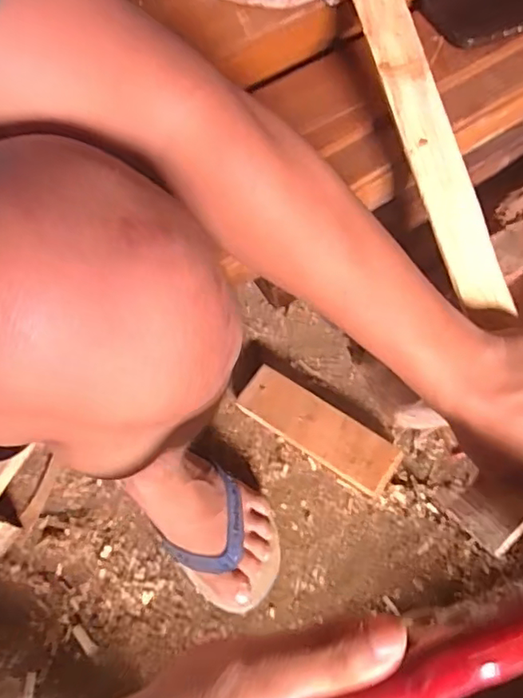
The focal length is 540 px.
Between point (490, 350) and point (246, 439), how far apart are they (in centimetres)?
38.8

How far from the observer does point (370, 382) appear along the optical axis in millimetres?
459

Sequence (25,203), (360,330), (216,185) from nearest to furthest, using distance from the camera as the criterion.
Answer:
(25,203) < (216,185) < (360,330)

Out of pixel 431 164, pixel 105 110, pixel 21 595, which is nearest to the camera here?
pixel 105 110

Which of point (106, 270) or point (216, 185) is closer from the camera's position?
point (106, 270)

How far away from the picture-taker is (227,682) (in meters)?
0.186

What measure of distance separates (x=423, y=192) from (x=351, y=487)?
1.202 feet

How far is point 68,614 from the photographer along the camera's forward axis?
610mm

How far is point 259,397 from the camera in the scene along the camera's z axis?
2.099ft

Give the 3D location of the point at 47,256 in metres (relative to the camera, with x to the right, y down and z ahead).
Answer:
(-0.062, -0.027, 0.168)

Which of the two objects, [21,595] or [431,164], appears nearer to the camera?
[431,164]

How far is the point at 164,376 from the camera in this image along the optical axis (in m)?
0.197

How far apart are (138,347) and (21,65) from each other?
0.114 metres

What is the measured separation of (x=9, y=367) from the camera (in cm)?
17.6

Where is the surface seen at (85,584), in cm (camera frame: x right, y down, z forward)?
(-18.8, 25.6, 62.1)

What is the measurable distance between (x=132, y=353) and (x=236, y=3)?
1.138 ft

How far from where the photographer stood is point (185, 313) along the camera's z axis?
18.7 centimetres

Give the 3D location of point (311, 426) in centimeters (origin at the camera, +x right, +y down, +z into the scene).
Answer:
(5.8, 8.8, 61.9)

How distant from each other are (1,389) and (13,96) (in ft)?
0.350

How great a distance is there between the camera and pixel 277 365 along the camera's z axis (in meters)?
0.683

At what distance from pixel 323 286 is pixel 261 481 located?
394 millimetres

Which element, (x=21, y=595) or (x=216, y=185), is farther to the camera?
(x=21, y=595)

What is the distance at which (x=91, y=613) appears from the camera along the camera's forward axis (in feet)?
2.005
